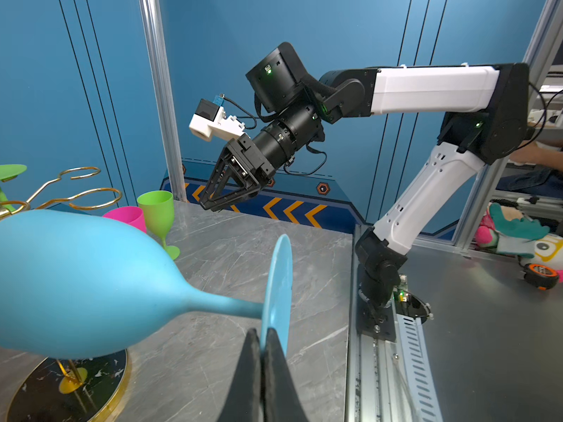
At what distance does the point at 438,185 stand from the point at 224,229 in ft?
1.90

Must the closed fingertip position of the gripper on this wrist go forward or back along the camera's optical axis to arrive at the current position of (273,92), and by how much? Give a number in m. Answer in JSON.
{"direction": "forward", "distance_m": 0.228}

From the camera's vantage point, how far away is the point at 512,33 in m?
0.55

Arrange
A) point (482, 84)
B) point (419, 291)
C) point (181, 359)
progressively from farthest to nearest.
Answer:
point (419, 291), point (181, 359), point (482, 84)

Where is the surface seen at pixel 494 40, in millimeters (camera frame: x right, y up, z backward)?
(472, 356, -565)

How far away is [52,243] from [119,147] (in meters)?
0.76

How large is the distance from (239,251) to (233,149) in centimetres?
43.6

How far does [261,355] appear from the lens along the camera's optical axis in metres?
0.08

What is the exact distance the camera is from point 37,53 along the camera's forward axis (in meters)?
0.49

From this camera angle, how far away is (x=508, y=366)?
1.484 feet

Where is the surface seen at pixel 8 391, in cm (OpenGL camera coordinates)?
(-43.3, -26.8, -34.3)

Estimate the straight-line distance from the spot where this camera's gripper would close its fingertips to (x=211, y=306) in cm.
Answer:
3.7

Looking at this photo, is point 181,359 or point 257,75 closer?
point 257,75

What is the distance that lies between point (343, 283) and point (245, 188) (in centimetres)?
40.6

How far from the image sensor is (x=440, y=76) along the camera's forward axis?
34.1 centimetres

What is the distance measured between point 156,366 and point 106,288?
37.8cm

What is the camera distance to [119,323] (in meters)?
0.11

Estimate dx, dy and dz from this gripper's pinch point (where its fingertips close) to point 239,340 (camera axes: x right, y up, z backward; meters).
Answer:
(-0.074, -0.181, -0.355)

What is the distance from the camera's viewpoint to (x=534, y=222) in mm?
737

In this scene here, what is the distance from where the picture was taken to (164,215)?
570 millimetres

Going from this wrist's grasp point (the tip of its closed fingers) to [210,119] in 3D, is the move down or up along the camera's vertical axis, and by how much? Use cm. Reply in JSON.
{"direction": "up", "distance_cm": 17.2}

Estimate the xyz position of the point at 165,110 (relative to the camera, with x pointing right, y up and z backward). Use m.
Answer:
(-0.435, 0.350, -0.844)

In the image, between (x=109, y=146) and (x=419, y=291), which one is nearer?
(x=419, y=291)

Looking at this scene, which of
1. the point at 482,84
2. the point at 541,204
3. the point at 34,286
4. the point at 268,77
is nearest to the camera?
the point at 34,286

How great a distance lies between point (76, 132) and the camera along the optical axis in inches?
23.32

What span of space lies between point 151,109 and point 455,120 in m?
0.88

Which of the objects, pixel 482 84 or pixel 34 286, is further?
pixel 482 84
